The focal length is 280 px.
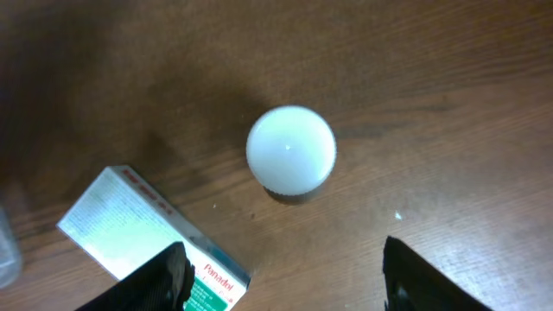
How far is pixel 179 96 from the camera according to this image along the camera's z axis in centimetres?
20.5

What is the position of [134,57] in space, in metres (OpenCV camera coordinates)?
(-0.103, -0.072, 0.206)

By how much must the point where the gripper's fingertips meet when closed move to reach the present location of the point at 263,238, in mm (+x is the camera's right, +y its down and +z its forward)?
(-8, 26, 106)

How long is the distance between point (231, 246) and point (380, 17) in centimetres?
19.7

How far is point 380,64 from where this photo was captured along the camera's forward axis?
7.91 inches

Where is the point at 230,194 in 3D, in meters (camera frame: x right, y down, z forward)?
(-0.031, 0.029, 0.202)

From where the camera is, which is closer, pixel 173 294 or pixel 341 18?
pixel 173 294

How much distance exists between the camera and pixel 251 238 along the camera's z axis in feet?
0.66

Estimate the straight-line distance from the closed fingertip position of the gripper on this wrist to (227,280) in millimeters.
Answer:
97

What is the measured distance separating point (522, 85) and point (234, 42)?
20.8cm

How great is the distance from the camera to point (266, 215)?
20.1cm

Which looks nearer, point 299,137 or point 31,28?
point 299,137

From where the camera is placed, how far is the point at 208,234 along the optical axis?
0.663 feet

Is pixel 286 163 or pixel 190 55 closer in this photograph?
pixel 286 163

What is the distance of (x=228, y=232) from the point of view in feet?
0.66

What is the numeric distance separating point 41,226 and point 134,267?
3.55 inches

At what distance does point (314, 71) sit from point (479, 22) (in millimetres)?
123

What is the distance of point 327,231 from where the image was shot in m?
0.20

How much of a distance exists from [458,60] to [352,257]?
0.16 meters

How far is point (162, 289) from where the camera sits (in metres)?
0.08

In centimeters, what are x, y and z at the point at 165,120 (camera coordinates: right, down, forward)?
(-7.9, -2.5, 20.5)

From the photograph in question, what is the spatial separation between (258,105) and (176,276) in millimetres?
139

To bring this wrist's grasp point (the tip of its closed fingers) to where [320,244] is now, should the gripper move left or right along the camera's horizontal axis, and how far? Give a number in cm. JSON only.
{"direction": "right", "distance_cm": 3.3}

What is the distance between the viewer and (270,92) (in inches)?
7.99

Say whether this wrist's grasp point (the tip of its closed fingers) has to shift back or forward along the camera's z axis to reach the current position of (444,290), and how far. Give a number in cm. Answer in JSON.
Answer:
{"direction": "back", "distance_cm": 3.3}
